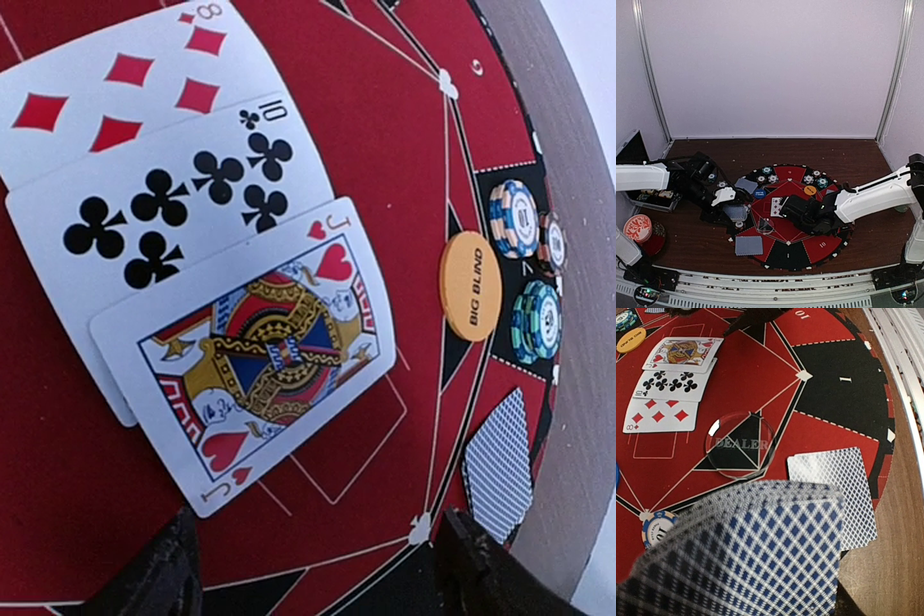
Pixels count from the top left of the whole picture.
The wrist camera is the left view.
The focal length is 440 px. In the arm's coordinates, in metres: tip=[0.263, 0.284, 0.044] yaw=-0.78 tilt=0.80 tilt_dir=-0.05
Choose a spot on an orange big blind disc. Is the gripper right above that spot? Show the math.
Orange big blind disc: at (471, 284)
Going straight down, the gripper lands at: (257, 501)
Offset right in the image ~ 0.104 m
Offset up in the image ~ 0.069 m
Image right, in the arm's axes = (cos(yaw), sin(yaw)) = (cos(-0.78), sin(-0.78)) = (0.711, -0.703)
Image up, in the arm's axes = (-sin(yaw), cos(yaw)) = (0.703, 0.711)
Move = offset right * image right + offset up * image up = 0.104 * (0.711, -0.703) + 0.069 * (0.703, 0.711) = (0.122, -0.024) m
New position = tip + move = (0.263, 0.284) + (0.122, -0.024) = (0.385, 0.260) m
Distance to move = sqrt(0.122**2 + (-0.024)**2) = 0.124 m
Lined up (within 0.02 m)? 0.124 >= 0.02, so no
